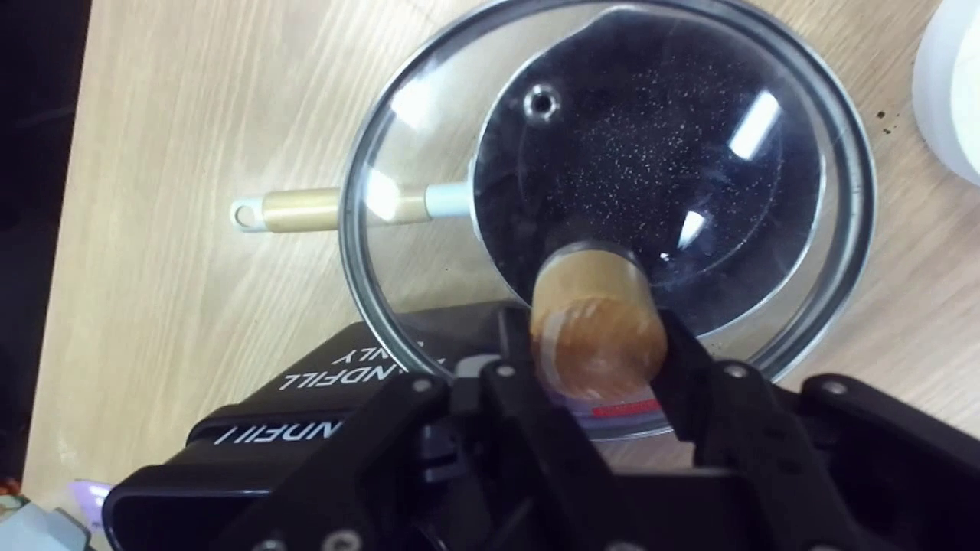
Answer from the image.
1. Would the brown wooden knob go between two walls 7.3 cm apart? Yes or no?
Yes.
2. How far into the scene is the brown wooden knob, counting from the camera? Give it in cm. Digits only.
15.0
